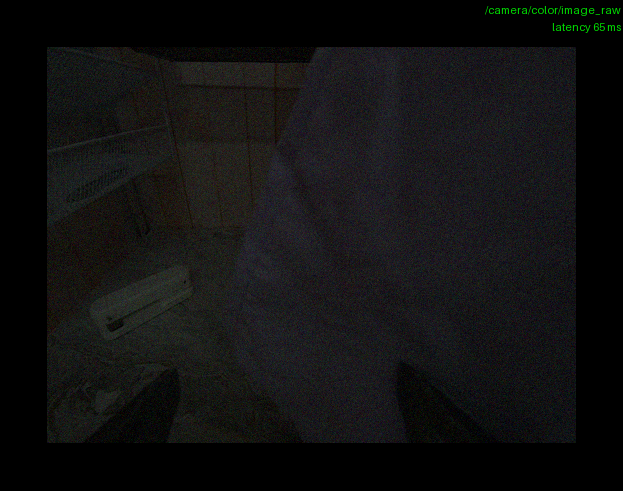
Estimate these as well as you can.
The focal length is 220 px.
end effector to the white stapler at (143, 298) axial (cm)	14.4
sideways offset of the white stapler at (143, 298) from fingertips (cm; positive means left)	+16.6
